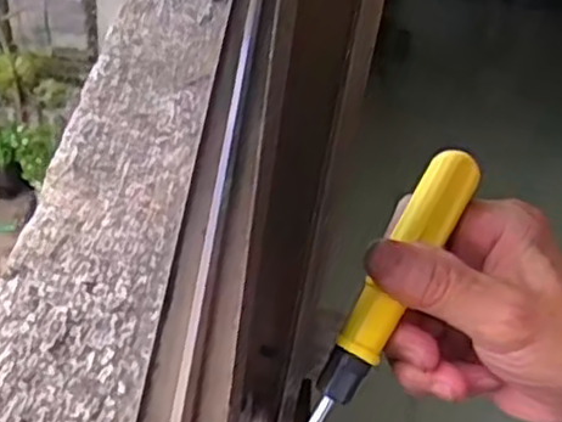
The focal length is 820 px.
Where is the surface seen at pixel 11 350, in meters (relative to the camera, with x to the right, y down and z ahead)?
(-0.129, 0.067, 0.383)

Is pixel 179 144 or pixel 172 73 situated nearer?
pixel 179 144

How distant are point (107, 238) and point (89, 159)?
0.074m

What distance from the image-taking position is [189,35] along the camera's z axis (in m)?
0.619

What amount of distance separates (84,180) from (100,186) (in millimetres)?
12

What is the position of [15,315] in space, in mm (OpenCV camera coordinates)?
(-133, 52, 400)

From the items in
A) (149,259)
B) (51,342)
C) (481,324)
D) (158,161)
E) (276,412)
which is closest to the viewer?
(481,324)

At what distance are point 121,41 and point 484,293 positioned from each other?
0.387 m

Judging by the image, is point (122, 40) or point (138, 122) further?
point (122, 40)

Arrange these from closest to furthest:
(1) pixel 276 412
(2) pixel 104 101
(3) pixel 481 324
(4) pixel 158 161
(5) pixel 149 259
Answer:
(3) pixel 481 324 < (1) pixel 276 412 < (5) pixel 149 259 < (4) pixel 158 161 < (2) pixel 104 101

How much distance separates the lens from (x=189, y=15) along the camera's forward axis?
0.640 meters

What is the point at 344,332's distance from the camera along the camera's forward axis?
0.314m

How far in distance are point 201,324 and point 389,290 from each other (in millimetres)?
100

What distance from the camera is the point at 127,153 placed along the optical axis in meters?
0.503

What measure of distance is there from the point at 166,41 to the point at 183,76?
42mm

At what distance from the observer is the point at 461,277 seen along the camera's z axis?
30.4 cm

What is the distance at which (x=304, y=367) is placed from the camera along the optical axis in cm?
33.5

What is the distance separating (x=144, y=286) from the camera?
42.4cm

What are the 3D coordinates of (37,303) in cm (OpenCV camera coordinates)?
(-12.3, 4.7, 40.7)

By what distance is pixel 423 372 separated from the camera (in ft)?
1.047

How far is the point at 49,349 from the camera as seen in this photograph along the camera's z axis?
384 mm

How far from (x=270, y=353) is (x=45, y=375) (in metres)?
0.121

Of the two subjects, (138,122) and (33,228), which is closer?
(33,228)
